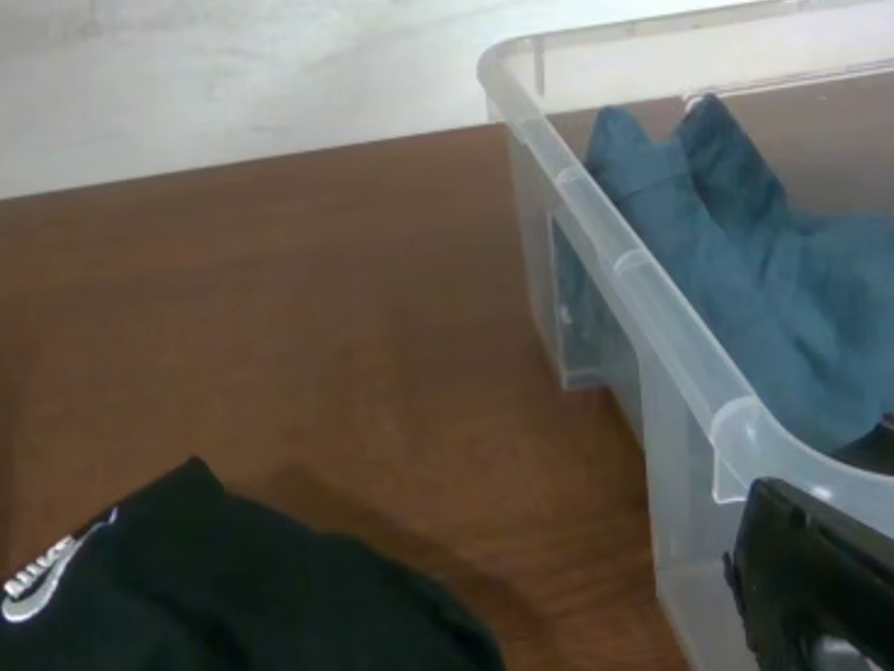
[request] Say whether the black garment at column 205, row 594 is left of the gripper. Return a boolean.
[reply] true
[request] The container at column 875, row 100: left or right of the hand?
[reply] right
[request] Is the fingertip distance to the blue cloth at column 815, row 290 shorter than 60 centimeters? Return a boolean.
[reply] true
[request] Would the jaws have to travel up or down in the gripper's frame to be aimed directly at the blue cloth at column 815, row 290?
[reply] down
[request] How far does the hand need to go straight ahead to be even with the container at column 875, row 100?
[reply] ~0.288 meters
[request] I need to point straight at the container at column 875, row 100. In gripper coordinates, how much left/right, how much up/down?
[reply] 0.240 meters right, 0.027 meters down
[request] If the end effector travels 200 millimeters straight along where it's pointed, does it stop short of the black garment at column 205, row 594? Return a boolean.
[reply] false
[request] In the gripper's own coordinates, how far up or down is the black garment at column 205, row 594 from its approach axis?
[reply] 0.127 meters down
